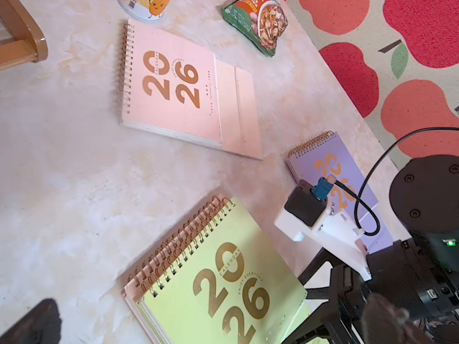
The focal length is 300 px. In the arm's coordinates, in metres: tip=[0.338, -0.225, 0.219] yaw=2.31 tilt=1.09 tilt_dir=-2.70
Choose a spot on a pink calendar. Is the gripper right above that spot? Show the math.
Pink calendar: pixel (181, 88)
Spot straight below the gripper: (86, 325)
Offset right in the image ≈ 0.069 m
Offset up in the image ≈ 0.258 m
Image right, in the arm's axes = (cos(yaw), sin(yaw)) = (cos(2.31), sin(2.31)) = (-0.674, 0.739)
Image up, in the arm's axes = (-sin(yaw), cos(yaw)) = (-0.739, -0.674)
Move = offset right × image right + offset up × image up = 0.069 × (-0.674, 0.739) + 0.258 × (-0.739, -0.674) = (-0.237, -0.123) m
New position = tip + move = (0.338, -0.225) + (-0.237, -0.123) = (0.101, -0.348) m
Length of the move = √((-0.237)² + (-0.123)²) = 0.267 m
Lined up (within 0.02 m)? 0.267 ≥ 0.02, so no
